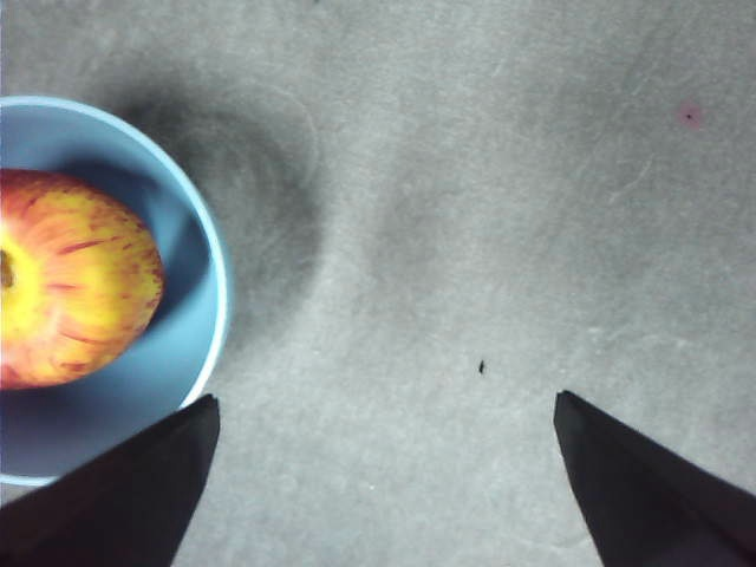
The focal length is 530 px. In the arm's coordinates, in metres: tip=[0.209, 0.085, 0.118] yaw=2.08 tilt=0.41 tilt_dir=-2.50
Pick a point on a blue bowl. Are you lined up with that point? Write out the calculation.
Blue bowl: at (56, 428)
Where the gripper would land: (401, 361)
Error right in the picture ≈ -0.120 m
Error up in the picture ≈ -0.021 m
Picture right, in the arm's axes = (cos(yaw), sin(yaw)) = (cos(2.08), sin(2.08)) = (-0.487, 0.873)
Picture up, in the arm's axes = (-sin(yaw), cos(yaw)) = (-0.873, -0.487)
Move = error right × picture right + error up × picture up = -0.120 × (-0.487, 0.873) + (-0.021) × (-0.873, -0.487) = (0.077, -0.095) m
Goal = tip + move = (0.209, 0.085) + (0.077, -0.095) = (0.286, -0.010) m
Length of the move = √(0.077² + (-0.095)²) = 0.122 m
Lined up (within 0.02 m)? 0.122 ≥ 0.02, so no
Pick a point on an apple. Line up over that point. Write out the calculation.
Apple: at (83, 266)
Where the gripper would land: (401, 361)
Error right in the picture ≈ -0.093 m
Error up in the picture ≈ 0.035 m
Picture right, in the arm's axes = (cos(yaw), sin(yaw)) = (cos(2.08), sin(2.08)) = (-0.487, 0.873)
Picture up, in the arm's axes = (-sin(yaw), cos(yaw)) = (-0.873, -0.487)
Move = error right × picture right + error up × picture up = -0.093 × (-0.487, 0.873) + 0.035 × (-0.873, -0.487) = (0.015, -0.098) m
Goal = tip + move = (0.209, 0.085) + (0.015, -0.098) = (0.224, -0.013) m
Length of the move = √(0.015² + (-0.098)²) = 0.099 m
Lined up to begin with (within 0.02 m)? 0.099 ≥ 0.02, so no
